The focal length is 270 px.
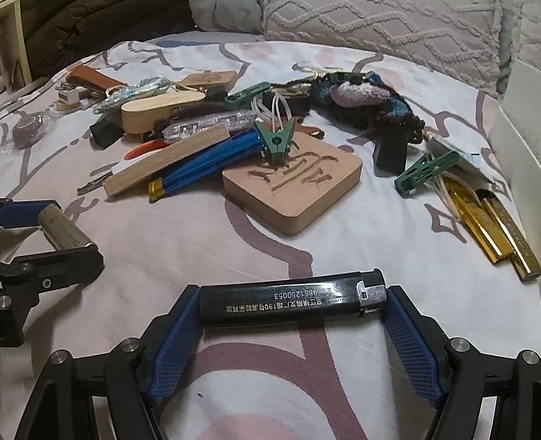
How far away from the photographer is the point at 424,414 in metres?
0.073

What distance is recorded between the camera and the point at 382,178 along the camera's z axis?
0.179 metres

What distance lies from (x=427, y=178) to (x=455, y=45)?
0.602 m

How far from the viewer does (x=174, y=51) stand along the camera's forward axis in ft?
1.455

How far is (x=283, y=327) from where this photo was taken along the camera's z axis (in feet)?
0.351

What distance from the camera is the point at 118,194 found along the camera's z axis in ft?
0.575

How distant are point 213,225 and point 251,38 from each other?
2.440ft

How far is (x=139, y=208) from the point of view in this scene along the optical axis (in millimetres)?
163

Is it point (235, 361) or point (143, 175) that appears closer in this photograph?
point (235, 361)

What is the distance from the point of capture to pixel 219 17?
70.0cm

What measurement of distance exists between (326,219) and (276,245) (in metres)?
0.034

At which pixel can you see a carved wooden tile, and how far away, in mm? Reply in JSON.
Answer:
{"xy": [293, 182], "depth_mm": 157}

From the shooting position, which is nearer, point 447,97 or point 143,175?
point 143,175

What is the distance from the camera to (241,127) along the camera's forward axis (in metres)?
0.194

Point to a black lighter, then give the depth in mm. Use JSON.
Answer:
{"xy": [293, 298], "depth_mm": 106}

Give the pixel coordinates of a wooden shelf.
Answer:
(5, 23)

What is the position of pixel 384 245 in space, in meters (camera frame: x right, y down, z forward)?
(0.061, 0.014, 0.137)

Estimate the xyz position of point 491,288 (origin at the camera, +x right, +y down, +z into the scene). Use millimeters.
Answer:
(120, 39, 111)

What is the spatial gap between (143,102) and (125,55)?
37.7 cm

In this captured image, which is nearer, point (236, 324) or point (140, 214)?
point (236, 324)
